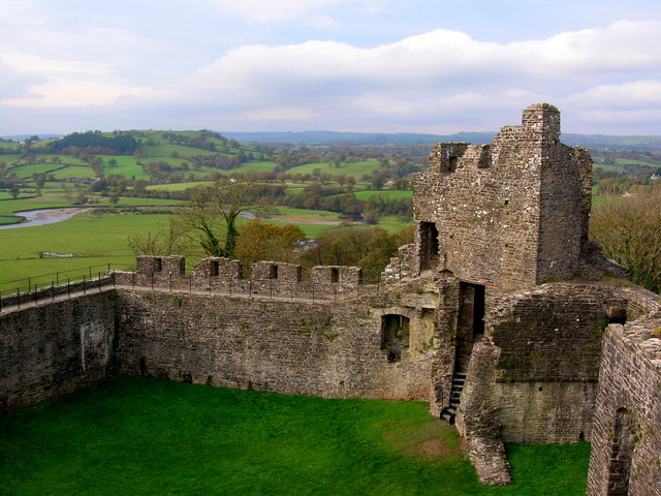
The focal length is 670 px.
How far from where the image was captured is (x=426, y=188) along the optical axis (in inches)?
619

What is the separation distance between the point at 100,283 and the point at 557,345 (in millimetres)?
11442

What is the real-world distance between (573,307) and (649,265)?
15519mm

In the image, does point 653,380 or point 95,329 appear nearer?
point 653,380

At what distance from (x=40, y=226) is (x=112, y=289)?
4328cm

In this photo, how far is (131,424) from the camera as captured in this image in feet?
48.6

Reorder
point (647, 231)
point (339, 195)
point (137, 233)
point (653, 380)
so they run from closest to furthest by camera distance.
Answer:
point (653, 380) → point (647, 231) → point (137, 233) → point (339, 195)

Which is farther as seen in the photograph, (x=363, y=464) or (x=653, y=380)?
(x=363, y=464)

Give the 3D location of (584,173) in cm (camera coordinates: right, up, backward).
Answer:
(561, 166, -1474)

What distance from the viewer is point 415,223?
52.5 feet

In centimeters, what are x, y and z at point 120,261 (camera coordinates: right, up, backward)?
(-1267, -84, -4016)

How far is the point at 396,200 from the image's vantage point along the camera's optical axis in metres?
59.1

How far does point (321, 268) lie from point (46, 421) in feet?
23.3

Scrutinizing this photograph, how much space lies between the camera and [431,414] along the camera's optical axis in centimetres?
1498

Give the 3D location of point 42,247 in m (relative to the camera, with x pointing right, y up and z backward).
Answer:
(-19.90, 0.04, -46.09)

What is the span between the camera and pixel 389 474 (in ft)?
41.7

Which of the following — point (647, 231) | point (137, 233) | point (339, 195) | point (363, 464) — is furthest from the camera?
point (339, 195)

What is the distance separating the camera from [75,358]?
53.8 feet

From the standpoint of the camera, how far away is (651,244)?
27.2m

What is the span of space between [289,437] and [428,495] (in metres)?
3.56

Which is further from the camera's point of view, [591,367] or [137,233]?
[137,233]

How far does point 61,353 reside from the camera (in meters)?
16.0

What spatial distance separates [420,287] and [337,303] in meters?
2.06
